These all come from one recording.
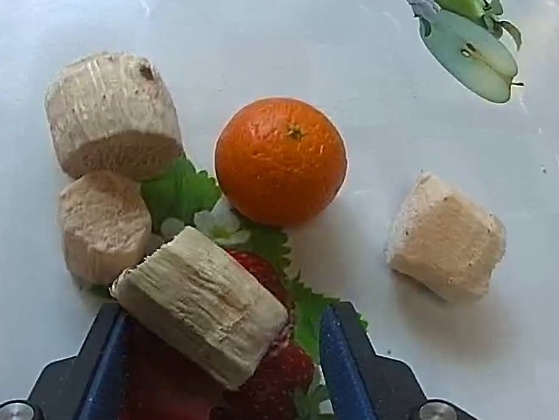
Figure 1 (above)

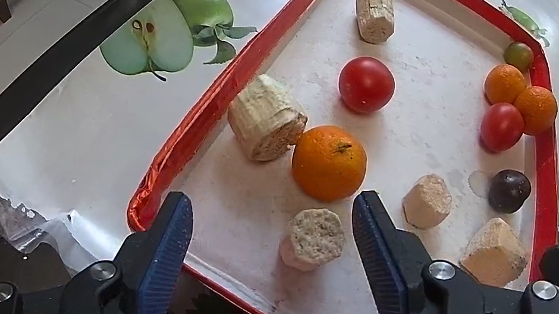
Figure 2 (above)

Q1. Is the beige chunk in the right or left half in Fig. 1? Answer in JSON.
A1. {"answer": "left"}

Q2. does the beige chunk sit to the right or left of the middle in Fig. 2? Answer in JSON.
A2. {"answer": "right"}

